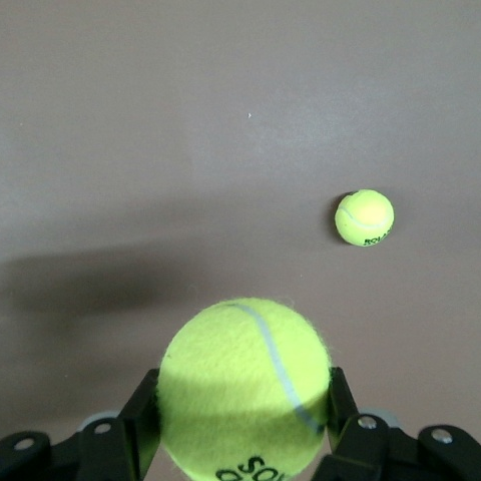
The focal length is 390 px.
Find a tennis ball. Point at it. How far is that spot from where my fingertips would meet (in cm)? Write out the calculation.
Where the fingertips would meet: at (245, 383), depth: about 16.4 cm
Tennis ball: at (245, 370), depth: about 12.6 cm
Forward = object depth - fingertip depth = 12.6 - 16.4 = -3.8 cm
Right of the fingertips: about 0.2 cm
Down from the fingertips: about -1.8 cm
Straight-line distance = sqrt(forward^2 + right^2 + down^2) = sqrt((-3.8)^2 + 0.2^2 + (-1.8)^2) = 4.2 cm
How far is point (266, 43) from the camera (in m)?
0.450
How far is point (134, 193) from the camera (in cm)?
46.9
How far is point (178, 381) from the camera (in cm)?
13.0
